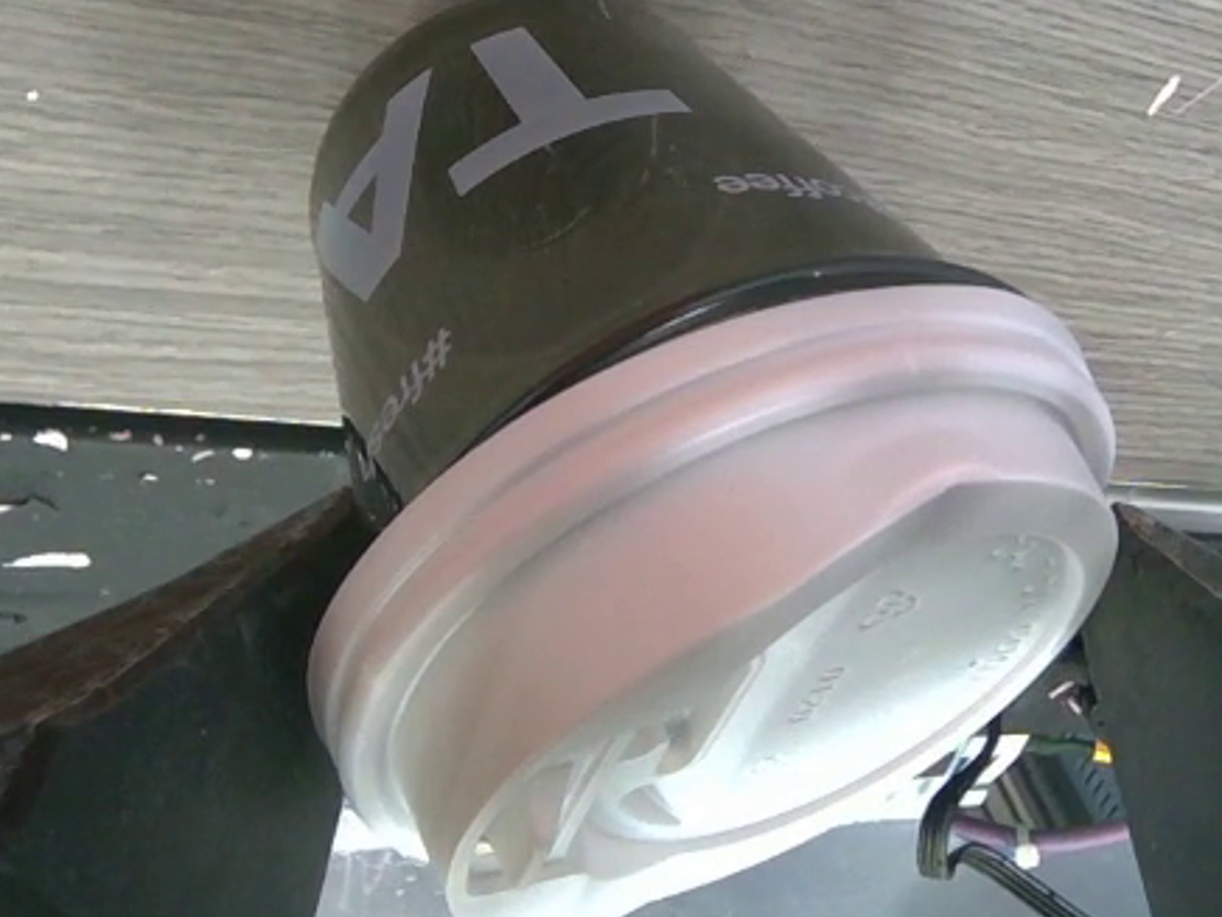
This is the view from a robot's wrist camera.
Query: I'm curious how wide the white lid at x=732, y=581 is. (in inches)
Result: 3.1 in
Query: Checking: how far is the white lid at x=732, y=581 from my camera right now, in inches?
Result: 3.7 in
